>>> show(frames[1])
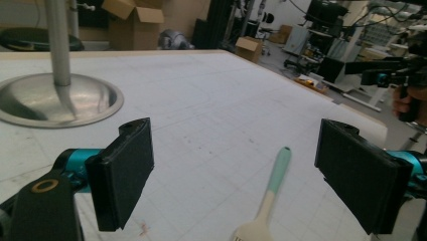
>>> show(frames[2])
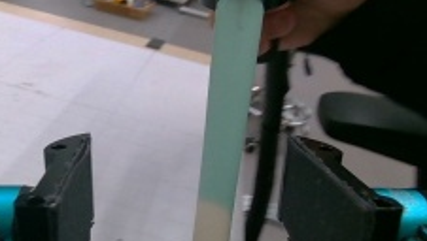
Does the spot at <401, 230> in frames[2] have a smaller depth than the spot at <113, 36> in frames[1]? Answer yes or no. yes
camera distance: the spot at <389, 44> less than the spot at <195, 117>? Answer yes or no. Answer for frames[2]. yes
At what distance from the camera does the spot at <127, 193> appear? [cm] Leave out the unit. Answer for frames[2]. 27.5
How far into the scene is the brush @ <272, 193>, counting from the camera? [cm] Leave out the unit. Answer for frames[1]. 23.4
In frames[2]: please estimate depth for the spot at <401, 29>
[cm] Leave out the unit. 28.7
